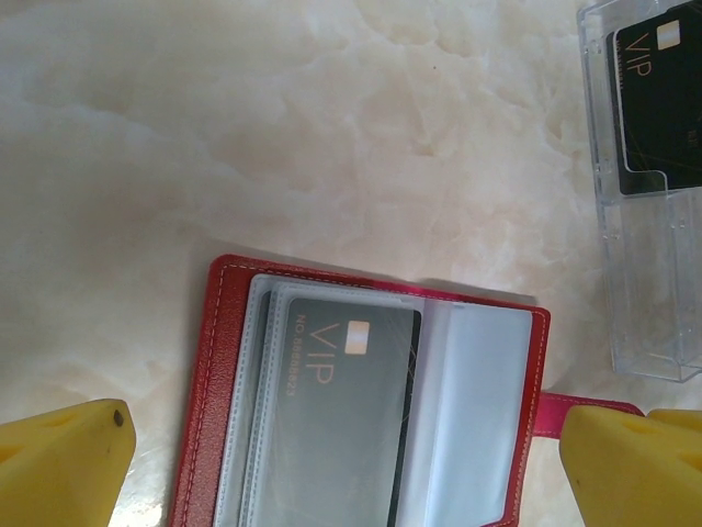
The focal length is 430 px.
claw tip to the black VIP card at 654,55 distance: 238 millimetres
the red card holder at 233,273 lateral displacement: left by 34 millimetres
Euclidean distance to the dark credit card at 347,370 from fingertips: 51 millimetres
